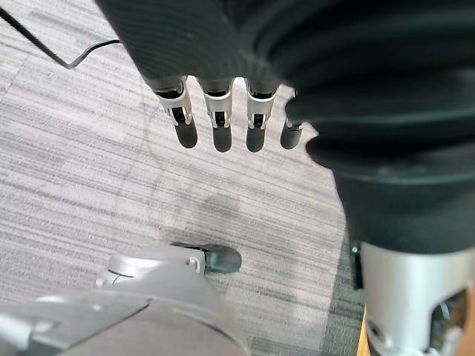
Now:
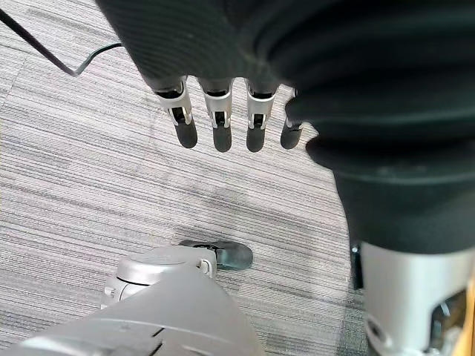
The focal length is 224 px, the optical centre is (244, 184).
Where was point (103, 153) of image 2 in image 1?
[98, 153]
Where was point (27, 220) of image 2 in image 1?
[17, 216]
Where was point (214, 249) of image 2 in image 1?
[204, 251]
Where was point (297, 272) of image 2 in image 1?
[284, 277]
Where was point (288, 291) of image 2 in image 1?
[274, 296]
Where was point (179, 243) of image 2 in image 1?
[170, 244]
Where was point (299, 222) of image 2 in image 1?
[287, 229]
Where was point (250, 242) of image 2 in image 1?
[239, 247]
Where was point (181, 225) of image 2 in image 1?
[172, 227]
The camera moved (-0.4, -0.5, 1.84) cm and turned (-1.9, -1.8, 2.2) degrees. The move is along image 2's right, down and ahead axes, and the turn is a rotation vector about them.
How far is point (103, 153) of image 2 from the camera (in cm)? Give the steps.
Same point in image 1: (98, 153)
Lens distortion: small
Corrected for the turn = (98, 153) rotated by (1.9, 1.8, -2.2) degrees = (106, 152)
Parallax in x = 106 - 103 = 3 px, too small to triangulate
Estimated depth ~ 52.4 cm
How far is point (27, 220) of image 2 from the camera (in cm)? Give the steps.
Same point in image 1: (17, 216)
Lens distortion: small
Corrected for the turn = (17, 216) rotated by (1.9, 1.8, -2.2) degrees = (33, 216)
Parallax in x = 33 - 27 = 6 px, too small to triangulate
Estimated depth ~ 47.6 cm
